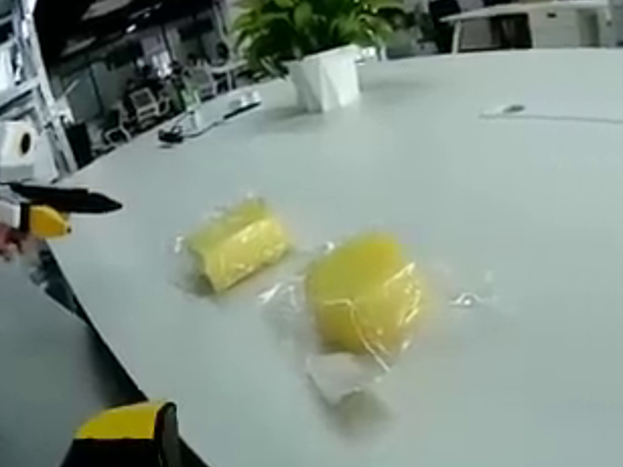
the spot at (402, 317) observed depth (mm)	253
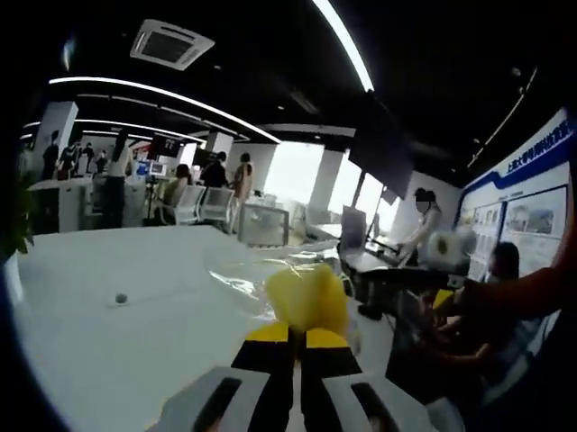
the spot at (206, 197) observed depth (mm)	2230
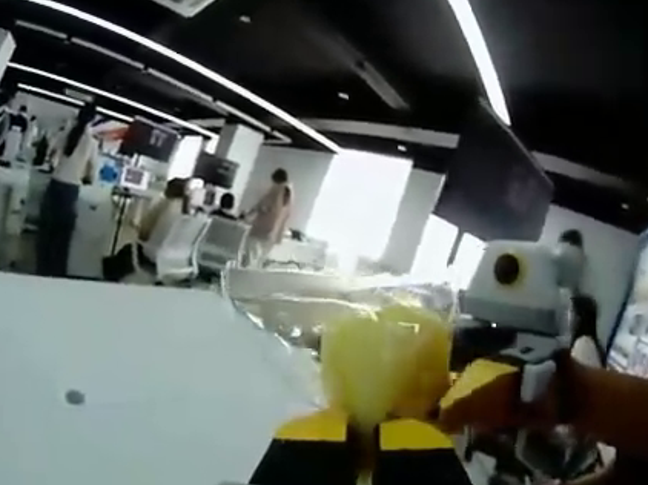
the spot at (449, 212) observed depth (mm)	706
